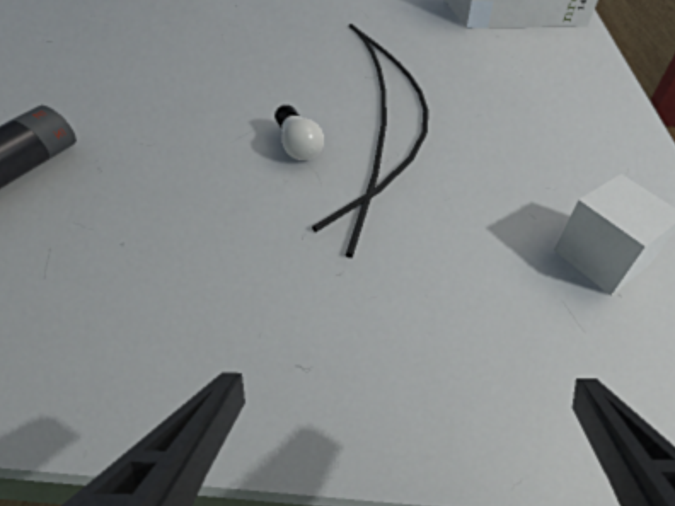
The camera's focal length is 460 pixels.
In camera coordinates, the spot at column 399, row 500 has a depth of 5 inches.
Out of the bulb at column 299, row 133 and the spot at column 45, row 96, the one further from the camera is the spot at column 45, row 96.
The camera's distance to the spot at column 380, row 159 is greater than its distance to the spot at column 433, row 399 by 3 inches.
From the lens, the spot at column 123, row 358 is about 7 inches away.
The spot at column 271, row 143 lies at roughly 10 inches from the camera.
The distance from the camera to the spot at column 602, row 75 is 12 inches.
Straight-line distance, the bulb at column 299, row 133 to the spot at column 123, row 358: 5 inches.
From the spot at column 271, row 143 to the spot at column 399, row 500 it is 7 inches.
